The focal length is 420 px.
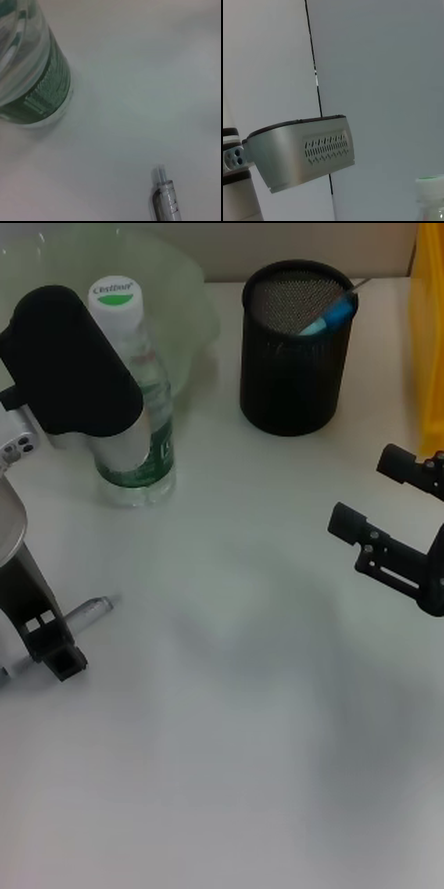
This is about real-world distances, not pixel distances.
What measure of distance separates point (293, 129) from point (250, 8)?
64.1cm

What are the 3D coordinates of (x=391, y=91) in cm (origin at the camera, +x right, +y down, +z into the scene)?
(10.5, -3.5, 75.0)

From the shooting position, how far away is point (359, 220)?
871mm

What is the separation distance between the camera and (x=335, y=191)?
0.94 meters

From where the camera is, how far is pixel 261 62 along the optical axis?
0.91 meters

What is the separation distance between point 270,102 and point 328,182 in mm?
220

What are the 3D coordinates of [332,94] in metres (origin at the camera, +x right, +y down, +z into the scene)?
(-0.001, -0.035, 0.917)

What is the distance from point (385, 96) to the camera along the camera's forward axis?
767mm

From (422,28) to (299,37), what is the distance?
0.36 m

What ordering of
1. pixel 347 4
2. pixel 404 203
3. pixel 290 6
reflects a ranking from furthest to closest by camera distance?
pixel 290 6
pixel 347 4
pixel 404 203

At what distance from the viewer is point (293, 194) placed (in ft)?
2.98

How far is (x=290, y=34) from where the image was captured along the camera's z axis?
0.95 metres

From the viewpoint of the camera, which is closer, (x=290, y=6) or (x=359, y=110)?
(x=359, y=110)

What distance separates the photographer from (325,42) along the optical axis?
0.92 metres

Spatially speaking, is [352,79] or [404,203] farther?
[352,79]

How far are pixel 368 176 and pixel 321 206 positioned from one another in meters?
0.16

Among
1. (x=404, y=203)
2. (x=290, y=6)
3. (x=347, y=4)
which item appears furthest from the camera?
(x=290, y=6)

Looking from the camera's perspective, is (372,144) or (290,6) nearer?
(372,144)

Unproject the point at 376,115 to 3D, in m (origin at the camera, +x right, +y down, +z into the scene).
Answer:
(0.080, 0.011, 0.796)

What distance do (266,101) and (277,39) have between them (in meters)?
0.14

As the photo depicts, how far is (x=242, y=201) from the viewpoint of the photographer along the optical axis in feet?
1.09

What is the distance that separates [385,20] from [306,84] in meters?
0.28

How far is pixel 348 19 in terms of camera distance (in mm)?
844
